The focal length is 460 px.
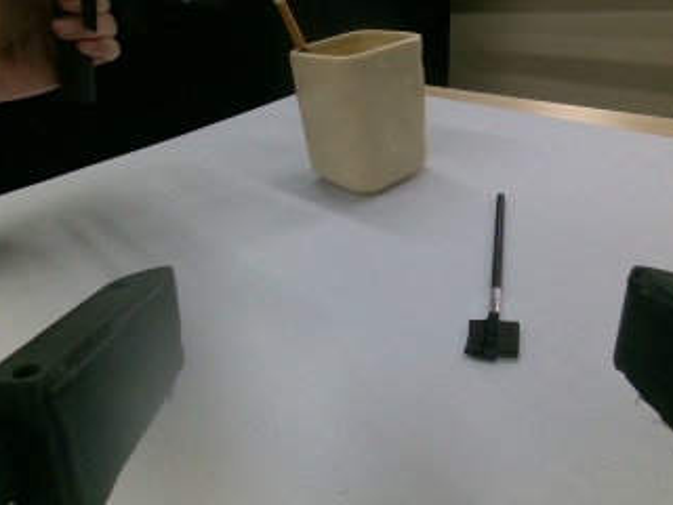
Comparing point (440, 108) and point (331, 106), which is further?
point (440, 108)

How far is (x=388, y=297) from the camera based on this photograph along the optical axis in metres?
0.264

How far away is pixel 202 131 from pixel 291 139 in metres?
0.150

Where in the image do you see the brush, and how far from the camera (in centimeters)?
(493, 285), 25.3 centimeters

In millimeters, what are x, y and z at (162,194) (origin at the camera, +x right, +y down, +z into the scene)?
(-166, -56, 446)

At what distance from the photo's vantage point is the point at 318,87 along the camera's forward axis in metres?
0.338

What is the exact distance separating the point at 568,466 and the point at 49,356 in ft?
0.585

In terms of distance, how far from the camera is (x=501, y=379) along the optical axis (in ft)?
0.670

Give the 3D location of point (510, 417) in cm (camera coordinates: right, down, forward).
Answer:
(7.3, 6.9, 18.8)

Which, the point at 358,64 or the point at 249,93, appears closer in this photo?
the point at 358,64

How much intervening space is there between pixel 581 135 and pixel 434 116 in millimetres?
157

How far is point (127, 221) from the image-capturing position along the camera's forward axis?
408 mm

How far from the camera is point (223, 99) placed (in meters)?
0.988

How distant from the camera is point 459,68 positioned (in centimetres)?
163.6

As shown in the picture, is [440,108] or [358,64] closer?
[358,64]

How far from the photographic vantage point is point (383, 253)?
0.302m

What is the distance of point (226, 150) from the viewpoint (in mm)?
520

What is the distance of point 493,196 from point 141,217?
11.69 inches
